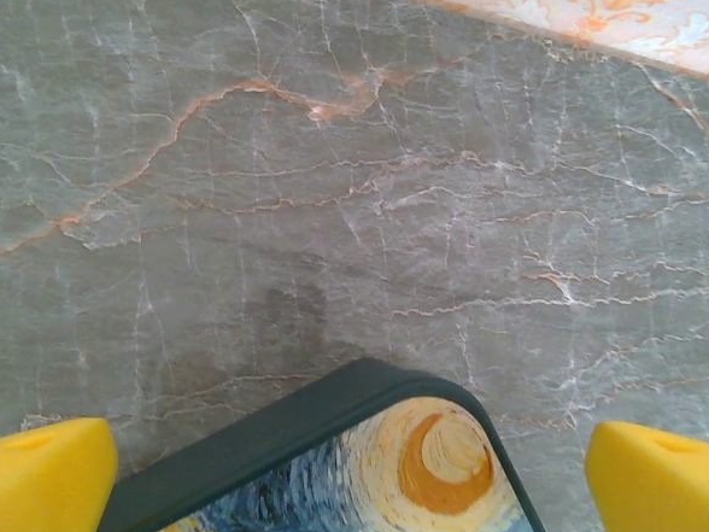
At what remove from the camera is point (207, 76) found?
173 millimetres

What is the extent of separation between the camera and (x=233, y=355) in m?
0.16

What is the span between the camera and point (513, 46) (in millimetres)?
192

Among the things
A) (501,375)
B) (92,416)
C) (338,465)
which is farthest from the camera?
(501,375)

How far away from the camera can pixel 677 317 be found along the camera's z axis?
0.620 feet

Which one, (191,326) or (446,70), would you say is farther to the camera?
(446,70)

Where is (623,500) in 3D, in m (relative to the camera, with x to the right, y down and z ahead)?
(0.047, 0.041, 0.083)

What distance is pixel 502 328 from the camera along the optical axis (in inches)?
7.02

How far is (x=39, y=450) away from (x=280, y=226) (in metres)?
0.11

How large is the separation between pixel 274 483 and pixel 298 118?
0.13 meters

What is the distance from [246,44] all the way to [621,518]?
0.591 feet

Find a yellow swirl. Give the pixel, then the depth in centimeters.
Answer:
(446, 460), 9.4 centimeters

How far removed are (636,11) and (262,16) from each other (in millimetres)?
145

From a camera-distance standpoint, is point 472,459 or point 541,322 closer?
point 472,459

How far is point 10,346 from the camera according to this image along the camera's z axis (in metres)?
0.15

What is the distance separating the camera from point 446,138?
18.3 centimetres

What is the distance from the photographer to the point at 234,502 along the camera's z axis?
8.7 cm

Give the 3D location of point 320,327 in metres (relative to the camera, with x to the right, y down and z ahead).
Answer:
(-0.012, 0.022, 0.169)
